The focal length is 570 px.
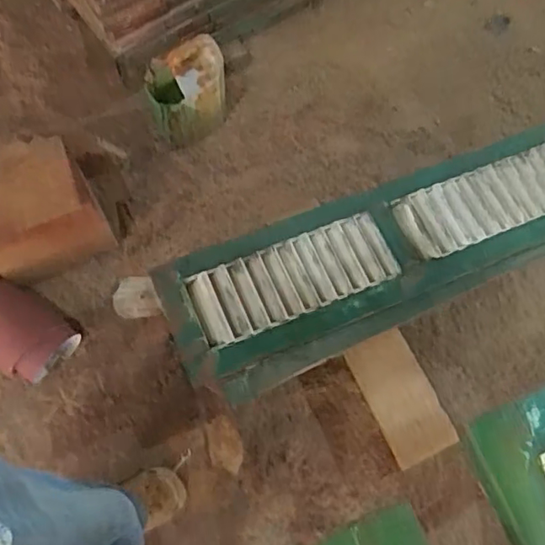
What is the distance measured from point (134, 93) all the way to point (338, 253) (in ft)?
2.650

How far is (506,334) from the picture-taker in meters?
1.441

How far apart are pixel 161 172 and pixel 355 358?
72.2cm

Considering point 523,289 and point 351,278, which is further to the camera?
point 523,289

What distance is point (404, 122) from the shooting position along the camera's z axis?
1649 millimetres

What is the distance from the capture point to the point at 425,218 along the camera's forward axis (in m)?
1.360

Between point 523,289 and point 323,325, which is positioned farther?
point 523,289

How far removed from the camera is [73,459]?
133.2cm

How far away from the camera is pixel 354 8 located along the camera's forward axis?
5.470 ft

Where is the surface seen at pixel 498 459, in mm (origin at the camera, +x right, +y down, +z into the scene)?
(241, 200, 598)

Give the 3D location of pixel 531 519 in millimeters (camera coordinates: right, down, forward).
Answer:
(265, 253, 573)

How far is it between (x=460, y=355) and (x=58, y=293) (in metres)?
1.032

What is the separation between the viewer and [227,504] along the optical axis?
1304 millimetres

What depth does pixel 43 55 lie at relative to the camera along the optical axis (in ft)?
5.511

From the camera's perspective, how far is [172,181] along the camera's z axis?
1.547m

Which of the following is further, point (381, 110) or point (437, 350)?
point (381, 110)

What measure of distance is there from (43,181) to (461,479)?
120.1cm

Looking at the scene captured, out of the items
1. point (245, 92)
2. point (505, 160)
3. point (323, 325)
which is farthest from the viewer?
point (245, 92)

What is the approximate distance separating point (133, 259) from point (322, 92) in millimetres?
723

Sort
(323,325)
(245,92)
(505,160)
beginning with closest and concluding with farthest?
1. (323,325)
2. (505,160)
3. (245,92)

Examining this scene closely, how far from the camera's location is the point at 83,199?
1.272 metres

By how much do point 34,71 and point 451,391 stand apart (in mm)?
1494

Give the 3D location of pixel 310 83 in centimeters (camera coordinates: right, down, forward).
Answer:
(10.9, -54.3, 163.0)
